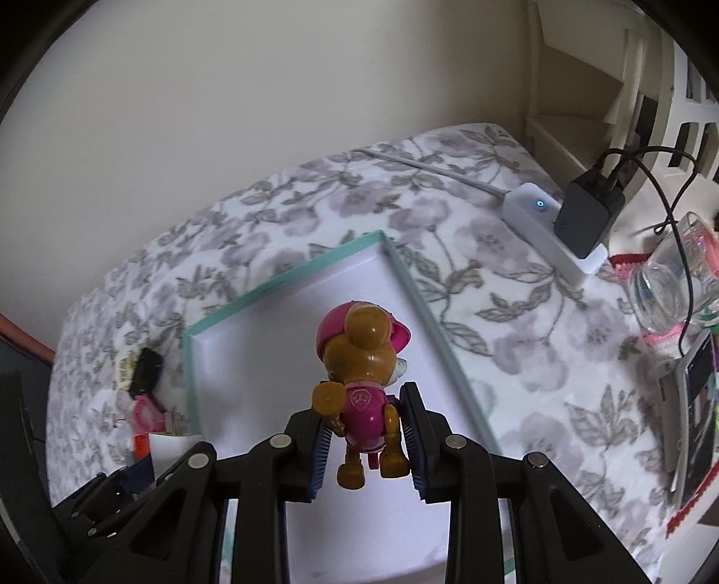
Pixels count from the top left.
- range delta pixel (373,147) minus pixel (532,220): 0.137 m
- range delta pixel (185,213) minus pixel (347,233): 0.118 m
- pixel (221,406) distance from viewpoint: 0.228 m
